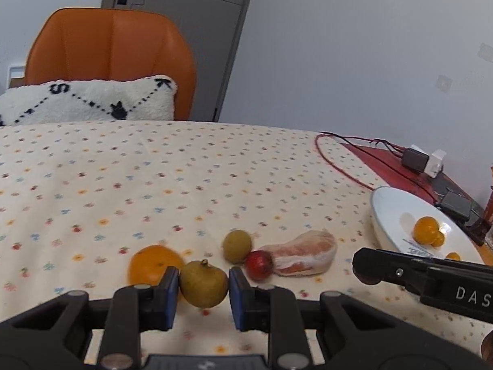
If this photo were cropped to just its left half, would most of the white plate located at 396,210 survive the crop? Format: JSON Answer: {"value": "no"}
Would the white plate located at 396,210 sit on the left once the photo is rotated through 180 degrees? Format: JSON Answer: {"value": "yes"}
